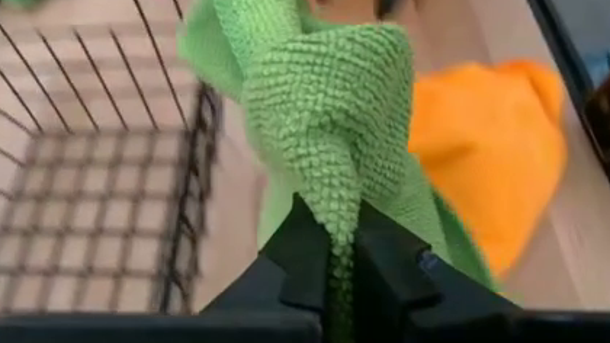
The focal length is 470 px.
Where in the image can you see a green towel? x=339, y=255
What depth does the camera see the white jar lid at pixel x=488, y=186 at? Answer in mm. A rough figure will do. I don't see the white jar lid anywhere in the frame.
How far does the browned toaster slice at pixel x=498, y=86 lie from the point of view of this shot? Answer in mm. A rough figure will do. I don't see any browned toaster slice in this image.
